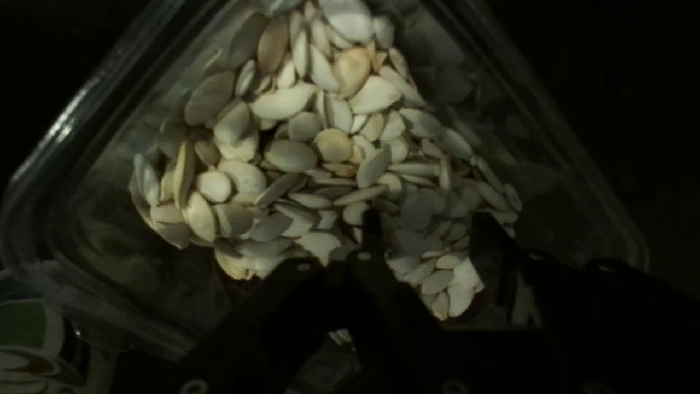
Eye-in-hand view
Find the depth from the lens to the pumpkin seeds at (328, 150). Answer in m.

0.146 meters from the camera.

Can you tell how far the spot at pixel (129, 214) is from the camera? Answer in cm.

It's about 13.2 centimeters away.

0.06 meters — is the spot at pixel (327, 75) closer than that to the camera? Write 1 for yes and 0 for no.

0

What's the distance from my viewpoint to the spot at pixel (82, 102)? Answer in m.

About 0.095 meters from the camera.

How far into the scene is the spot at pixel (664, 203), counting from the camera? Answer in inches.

It's roughly 9.1 inches from the lens.

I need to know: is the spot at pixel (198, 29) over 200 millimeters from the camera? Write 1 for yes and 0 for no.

0

